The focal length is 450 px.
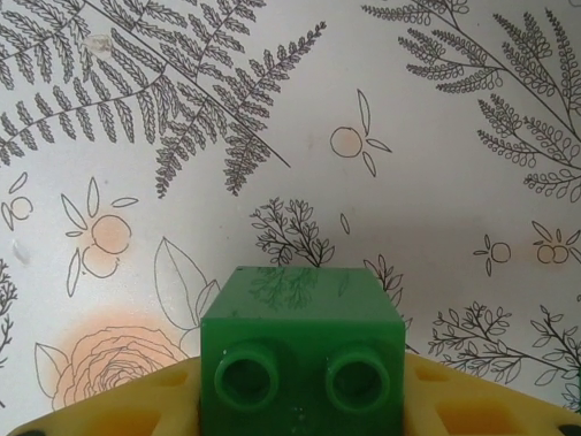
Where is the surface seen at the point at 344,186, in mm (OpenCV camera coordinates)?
(14, -8, 119)

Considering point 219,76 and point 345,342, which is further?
point 219,76

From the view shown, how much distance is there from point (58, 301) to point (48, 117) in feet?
0.161

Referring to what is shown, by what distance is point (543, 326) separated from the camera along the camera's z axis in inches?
4.95

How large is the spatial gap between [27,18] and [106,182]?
45 millimetres

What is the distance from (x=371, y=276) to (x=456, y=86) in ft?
0.180

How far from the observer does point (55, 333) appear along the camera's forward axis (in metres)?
0.123

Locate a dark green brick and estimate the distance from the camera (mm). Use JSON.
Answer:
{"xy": [302, 368], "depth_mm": 76}

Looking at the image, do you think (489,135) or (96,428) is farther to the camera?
(489,135)

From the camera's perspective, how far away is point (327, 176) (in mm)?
119

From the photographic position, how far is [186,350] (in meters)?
0.124

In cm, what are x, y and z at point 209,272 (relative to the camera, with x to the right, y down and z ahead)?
(-2.2, 1.4, 12.2)

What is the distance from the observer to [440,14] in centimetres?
11.4

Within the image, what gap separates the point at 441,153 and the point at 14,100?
11.2 cm

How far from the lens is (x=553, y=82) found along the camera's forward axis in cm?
11.7

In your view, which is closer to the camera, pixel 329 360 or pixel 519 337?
pixel 329 360

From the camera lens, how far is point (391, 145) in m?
0.118

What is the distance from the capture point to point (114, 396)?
7.4 cm
